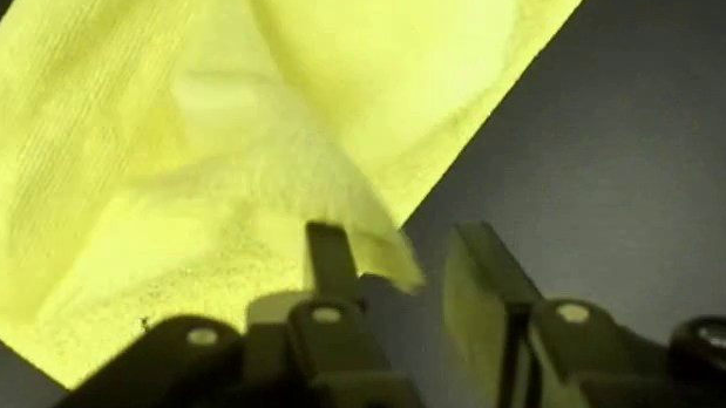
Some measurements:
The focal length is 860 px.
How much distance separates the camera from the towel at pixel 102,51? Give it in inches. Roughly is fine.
10in
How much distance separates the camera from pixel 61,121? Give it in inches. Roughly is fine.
10in
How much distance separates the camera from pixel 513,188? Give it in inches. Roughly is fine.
12in
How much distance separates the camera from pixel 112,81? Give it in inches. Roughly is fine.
10in
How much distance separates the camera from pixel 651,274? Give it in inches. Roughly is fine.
12in
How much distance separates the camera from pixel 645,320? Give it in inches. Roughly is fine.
13in
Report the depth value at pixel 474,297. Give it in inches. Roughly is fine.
6in
